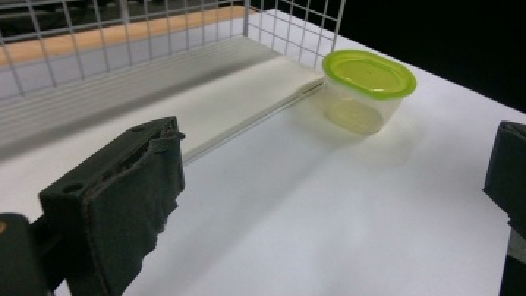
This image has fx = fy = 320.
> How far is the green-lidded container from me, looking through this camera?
0.338m.
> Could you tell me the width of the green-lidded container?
0.080m.
